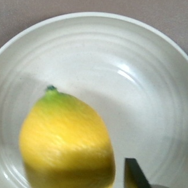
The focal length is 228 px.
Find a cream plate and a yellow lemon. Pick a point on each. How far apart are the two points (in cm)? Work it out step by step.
Cream plate: at (143, 93), depth ≈ 19.0 cm
Yellow lemon: at (68, 152), depth ≈ 14.5 cm
Gap across the image ≈ 7.1 cm
Depth gap = 19.0 − 14.5 = 4.5 cm
Distance = √(gap across the image² + depth gap²) = √(7.1² + 4.5²) = 8.4 cm
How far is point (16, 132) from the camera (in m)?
0.197
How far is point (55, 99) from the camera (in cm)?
16.0
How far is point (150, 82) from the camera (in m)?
0.186
